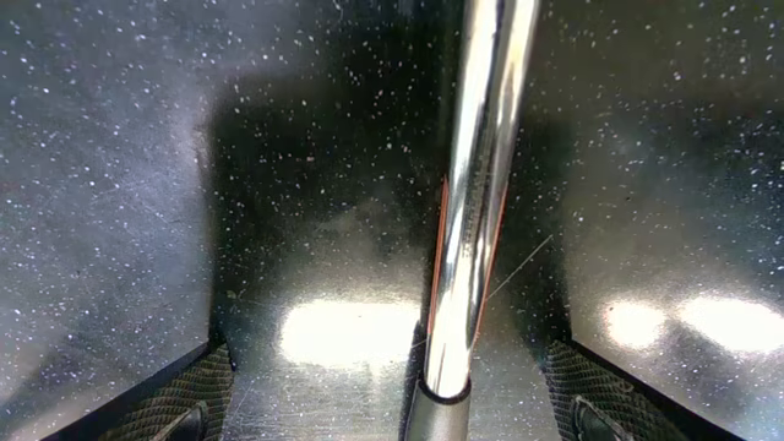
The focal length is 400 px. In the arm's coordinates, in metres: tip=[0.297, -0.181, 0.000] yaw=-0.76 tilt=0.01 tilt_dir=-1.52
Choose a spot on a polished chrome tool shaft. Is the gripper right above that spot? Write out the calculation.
Polished chrome tool shaft: at (472, 184)
Spot straight below the gripper: (391, 347)
Gap right in the picture: about 0.013 m
Gap up in the picture: about 0.047 m
Picture right, in the arm's axes = (cos(yaw), sin(yaw)) = (cos(-0.76), sin(-0.76)) = (0.725, -0.689)
Picture up, in the arm's axes = (-sin(yaw), cos(yaw)) = (0.689, 0.725)
Move = gap right * picture right + gap up * picture up = 0.013 * (0.725, -0.689) + 0.047 * (0.689, 0.725) = (0.042, 0.025) m
New position = tip + move = (0.297, -0.181) + (0.042, 0.025) = (0.339, -0.156) m
Length of the move = sqrt(0.042^2 + 0.025^2) = 0.049 m
Lined up (within 0.02 m)? 0.049 >= 0.02, so no
